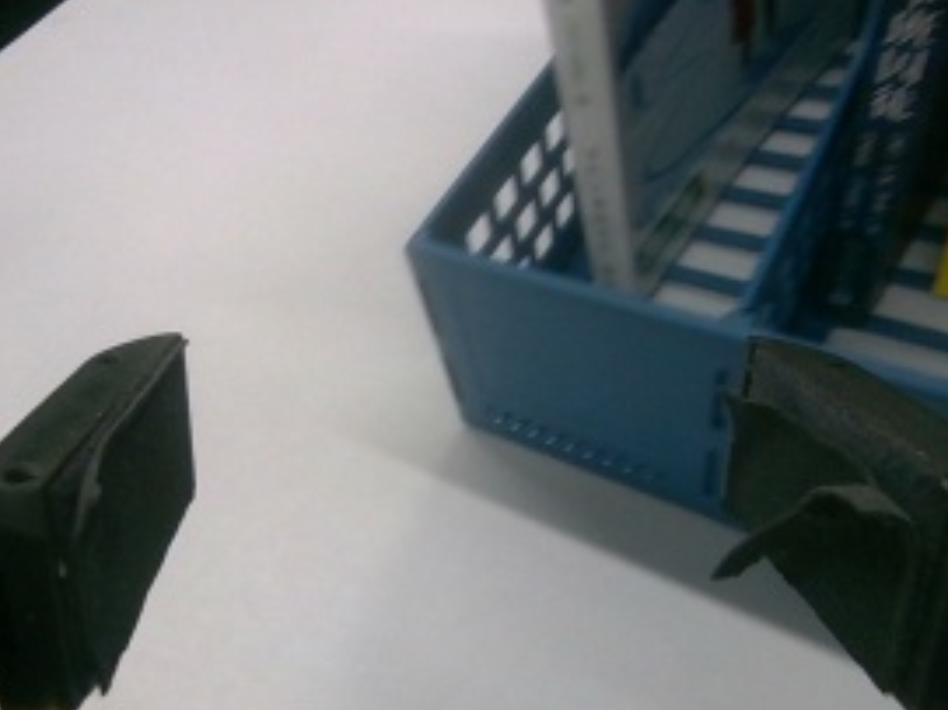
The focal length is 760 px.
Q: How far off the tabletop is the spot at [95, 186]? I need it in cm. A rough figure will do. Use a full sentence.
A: Relative to the tabletop, the height of the spot at [95, 186] is 0 centimeters.
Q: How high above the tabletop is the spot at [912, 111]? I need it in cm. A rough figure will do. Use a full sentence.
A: Relative to the tabletop, the height of the spot at [912, 111] is 9 centimeters.
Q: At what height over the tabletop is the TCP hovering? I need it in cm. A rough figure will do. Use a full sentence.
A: The tool tip's height over the tabletop is 14 centimeters.
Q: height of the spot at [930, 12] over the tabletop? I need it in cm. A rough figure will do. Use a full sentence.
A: Relative to the tabletop, the height of the spot at [930, 12] is 11 centimeters.
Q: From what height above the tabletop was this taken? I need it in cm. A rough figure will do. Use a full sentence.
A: The camera is 23 centimeters above the tabletop.
